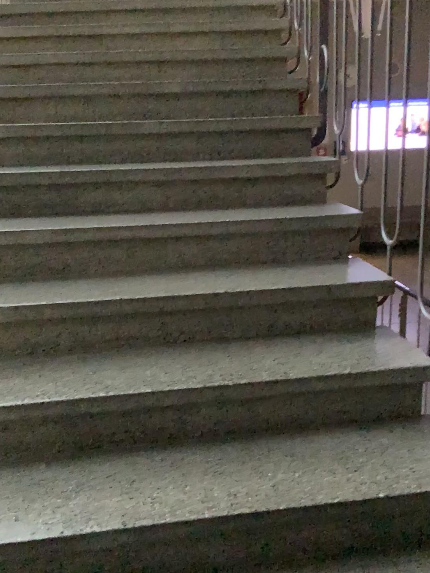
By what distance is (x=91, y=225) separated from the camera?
2.12 meters

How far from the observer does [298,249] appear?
2.09 metres

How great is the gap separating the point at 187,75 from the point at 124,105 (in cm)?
34

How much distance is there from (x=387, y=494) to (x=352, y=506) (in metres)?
0.08

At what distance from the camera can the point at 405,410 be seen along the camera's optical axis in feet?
5.37

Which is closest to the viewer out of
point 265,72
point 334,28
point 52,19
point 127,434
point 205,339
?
point 127,434

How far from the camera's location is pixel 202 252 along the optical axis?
207cm

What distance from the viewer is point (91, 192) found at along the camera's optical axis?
229 centimetres

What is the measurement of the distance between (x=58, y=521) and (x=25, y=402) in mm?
342

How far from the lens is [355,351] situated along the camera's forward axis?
1.73m

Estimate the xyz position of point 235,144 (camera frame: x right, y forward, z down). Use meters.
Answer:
(0.09, 2.66, -0.59)

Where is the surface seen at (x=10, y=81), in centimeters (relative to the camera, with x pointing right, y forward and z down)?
(-93, 294, -93)

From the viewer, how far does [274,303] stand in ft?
6.06

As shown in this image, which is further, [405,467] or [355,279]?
[355,279]

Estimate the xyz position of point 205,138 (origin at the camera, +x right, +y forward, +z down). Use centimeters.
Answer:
(-4, 266, -61)

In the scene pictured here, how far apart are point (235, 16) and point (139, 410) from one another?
251 centimetres

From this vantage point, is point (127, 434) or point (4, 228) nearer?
point (127, 434)

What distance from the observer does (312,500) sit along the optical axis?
132cm

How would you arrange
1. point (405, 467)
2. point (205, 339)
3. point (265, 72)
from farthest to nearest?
point (265, 72)
point (205, 339)
point (405, 467)

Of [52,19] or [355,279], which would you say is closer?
[355,279]

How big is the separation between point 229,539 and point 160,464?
0.25m

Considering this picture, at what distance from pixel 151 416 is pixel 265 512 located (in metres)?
0.39

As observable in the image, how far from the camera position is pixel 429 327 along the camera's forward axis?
3417 mm
